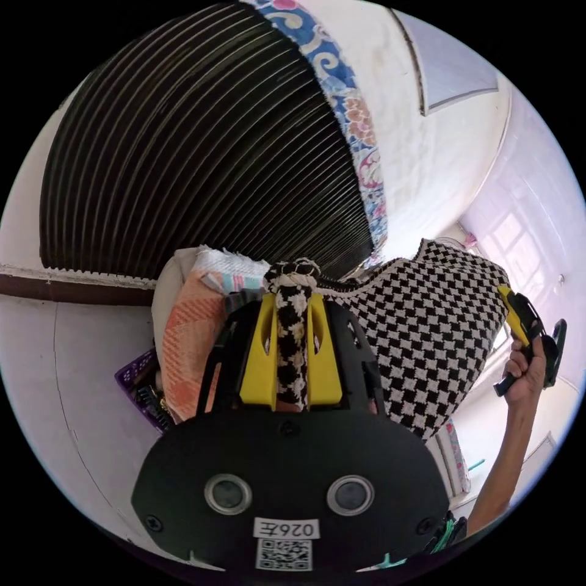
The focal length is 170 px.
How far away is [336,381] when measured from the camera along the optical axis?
0.068 m

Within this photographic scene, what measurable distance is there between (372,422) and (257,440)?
0.039 m

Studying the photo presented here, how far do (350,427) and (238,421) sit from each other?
0.123 ft

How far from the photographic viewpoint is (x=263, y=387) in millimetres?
66

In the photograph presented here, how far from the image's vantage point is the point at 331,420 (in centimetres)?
4.8

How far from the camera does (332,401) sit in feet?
0.203

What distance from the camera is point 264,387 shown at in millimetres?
66

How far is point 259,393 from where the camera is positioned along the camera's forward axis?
2.53 inches

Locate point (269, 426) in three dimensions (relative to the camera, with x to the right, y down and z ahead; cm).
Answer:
(-0.8, 4.2, 4.6)

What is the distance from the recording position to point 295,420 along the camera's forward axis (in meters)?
0.049

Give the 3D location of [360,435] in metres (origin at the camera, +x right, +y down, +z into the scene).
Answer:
(0.021, 0.045, 0.043)

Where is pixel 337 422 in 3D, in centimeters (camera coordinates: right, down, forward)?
(1.4, 4.1, 4.7)

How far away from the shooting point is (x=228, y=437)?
4.2 cm

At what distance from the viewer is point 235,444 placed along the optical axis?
0.041 m
